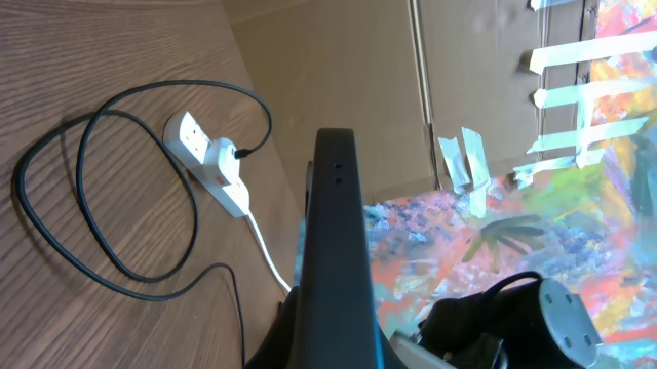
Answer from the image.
Query: Give the depth of pixel (582,246) relative to the camera. Use centimetres. Just the number.
Result: 117.3
Query: Does pixel (134,176) fall at a range of less than 60 centimetres from the camera? (Y/N)
Result: Y
Query: Out of pixel (167,272) and pixel (638,188), which one is the farther away?
Result: pixel (638,188)
